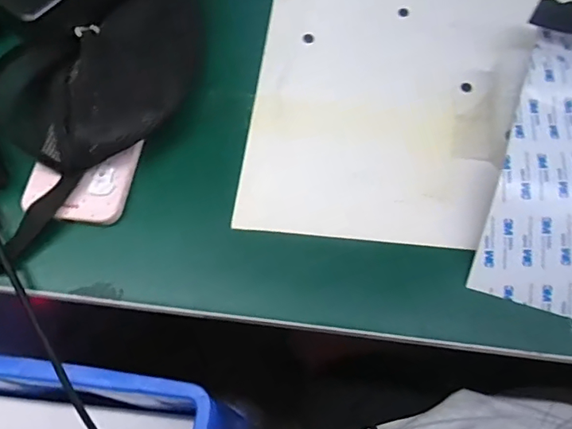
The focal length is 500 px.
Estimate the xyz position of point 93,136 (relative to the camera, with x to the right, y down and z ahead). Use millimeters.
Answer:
(-149, -61, 401)

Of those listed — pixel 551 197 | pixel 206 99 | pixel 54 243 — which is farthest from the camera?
pixel 206 99

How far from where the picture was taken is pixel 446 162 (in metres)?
0.420

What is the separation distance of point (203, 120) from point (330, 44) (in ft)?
0.479

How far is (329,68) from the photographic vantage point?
475mm

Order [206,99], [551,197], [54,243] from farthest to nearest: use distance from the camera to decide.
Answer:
1. [206,99]
2. [54,243]
3. [551,197]

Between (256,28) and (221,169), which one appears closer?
(221,169)

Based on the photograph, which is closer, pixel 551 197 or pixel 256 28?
pixel 551 197

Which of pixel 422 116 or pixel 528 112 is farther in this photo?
pixel 422 116

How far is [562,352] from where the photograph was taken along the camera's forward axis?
1.144ft

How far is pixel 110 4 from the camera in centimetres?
49.6

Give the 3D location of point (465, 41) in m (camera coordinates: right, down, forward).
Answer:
(0.178, -0.170, 0.480)

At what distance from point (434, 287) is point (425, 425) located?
0.154m

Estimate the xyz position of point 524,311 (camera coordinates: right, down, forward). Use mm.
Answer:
(180, 73, 362)

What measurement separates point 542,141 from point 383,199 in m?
0.133

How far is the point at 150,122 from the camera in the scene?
16.44 inches

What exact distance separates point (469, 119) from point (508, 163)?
0.070m

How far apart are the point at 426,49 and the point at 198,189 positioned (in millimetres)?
263

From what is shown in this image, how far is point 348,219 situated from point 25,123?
29.5 cm

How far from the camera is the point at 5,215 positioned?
1.418 ft

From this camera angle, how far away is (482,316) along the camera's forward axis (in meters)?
0.367

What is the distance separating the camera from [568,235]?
35.8 centimetres

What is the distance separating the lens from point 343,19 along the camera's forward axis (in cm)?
50.4
